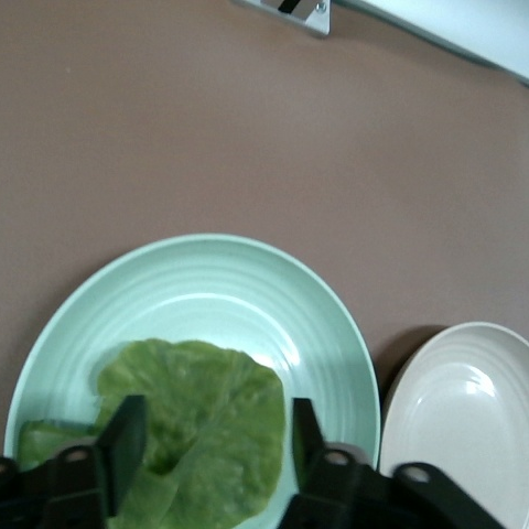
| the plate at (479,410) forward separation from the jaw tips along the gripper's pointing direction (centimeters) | 16 |
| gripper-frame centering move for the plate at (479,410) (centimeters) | right: 19 and down: 6 |
